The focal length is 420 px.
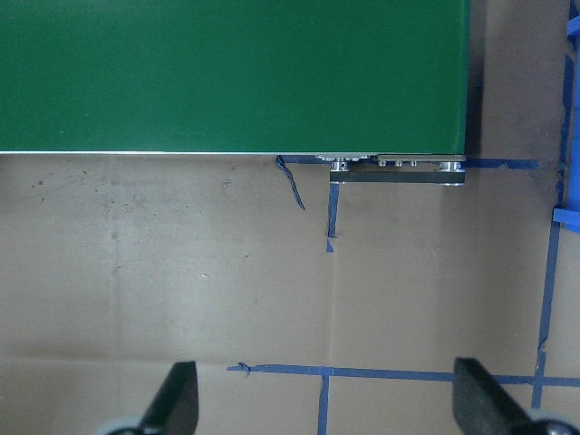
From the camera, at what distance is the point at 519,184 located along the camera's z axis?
44.8 cm

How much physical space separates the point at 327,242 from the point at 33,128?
0.313m

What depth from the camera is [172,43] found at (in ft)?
1.261

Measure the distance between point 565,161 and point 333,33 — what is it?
0.281 m

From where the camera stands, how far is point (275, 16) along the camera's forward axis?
1.235ft

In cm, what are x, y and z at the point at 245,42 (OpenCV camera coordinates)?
(-4.2, -15.9, 38.1)

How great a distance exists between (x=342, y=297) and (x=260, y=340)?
0.105 m

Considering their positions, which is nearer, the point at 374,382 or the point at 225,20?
the point at 225,20

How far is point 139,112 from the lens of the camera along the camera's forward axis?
1.283 feet

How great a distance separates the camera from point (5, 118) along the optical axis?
15.75 inches

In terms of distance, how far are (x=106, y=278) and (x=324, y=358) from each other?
0.266 m

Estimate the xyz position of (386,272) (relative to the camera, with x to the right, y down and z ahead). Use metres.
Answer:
(0.104, 0.060, 0.465)

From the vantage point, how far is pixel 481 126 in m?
0.443

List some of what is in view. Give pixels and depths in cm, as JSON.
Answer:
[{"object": "blue tape lines", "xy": [327, 372], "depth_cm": 48.0}]

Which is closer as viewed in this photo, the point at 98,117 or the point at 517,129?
the point at 98,117

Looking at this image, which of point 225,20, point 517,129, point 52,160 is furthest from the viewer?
point 52,160

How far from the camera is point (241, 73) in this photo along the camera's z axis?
383 millimetres

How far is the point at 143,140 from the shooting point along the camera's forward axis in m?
0.392
